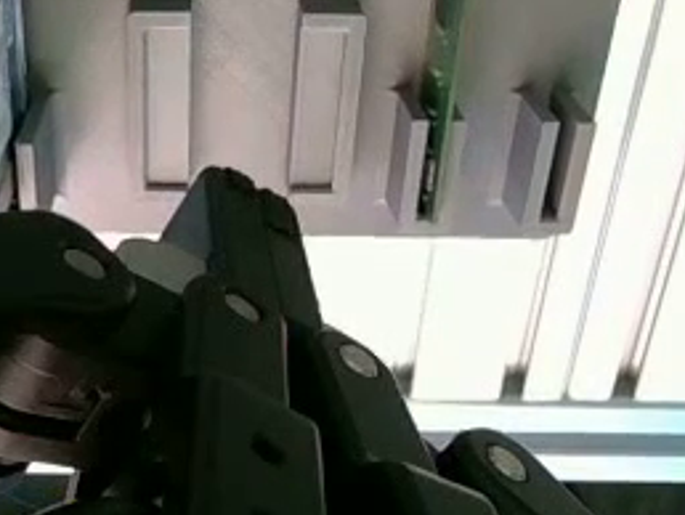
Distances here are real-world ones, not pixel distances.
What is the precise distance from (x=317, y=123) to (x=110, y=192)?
0.066 meters

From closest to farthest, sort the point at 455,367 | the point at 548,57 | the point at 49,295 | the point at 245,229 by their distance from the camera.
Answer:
1. the point at 49,295
2. the point at 245,229
3. the point at 548,57
4. the point at 455,367

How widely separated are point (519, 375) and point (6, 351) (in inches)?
11.64

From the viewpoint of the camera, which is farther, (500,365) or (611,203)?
(500,365)

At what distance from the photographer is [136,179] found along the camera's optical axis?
0.308m

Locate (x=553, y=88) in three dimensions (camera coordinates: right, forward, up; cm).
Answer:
(5.9, 31.9, 4.8)

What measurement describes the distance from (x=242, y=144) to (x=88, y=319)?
0.689ft

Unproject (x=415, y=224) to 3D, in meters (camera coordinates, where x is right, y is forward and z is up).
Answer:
(0.020, 0.315, 0.009)

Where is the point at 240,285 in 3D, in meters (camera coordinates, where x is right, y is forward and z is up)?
(-0.013, 0.129, -0.003)

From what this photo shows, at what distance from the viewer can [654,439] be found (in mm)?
401

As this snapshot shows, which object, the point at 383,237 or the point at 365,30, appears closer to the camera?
the point at 365,30

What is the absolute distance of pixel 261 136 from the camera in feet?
1.019

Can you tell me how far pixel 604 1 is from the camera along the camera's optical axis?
30.9 cm

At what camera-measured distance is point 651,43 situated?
1.059 feet

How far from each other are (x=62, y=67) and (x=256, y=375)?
20.8cm

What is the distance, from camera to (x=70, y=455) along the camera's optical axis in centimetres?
10.9

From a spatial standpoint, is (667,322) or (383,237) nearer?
(383,237)

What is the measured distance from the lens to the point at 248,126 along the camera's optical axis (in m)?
0.309

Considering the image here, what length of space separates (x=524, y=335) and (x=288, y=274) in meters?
0.245

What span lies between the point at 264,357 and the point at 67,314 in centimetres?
2.2

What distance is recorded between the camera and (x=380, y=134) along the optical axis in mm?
315

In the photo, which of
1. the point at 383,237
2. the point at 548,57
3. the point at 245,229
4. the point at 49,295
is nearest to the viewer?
the point at 49,295

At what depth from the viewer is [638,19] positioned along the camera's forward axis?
12.57 inches
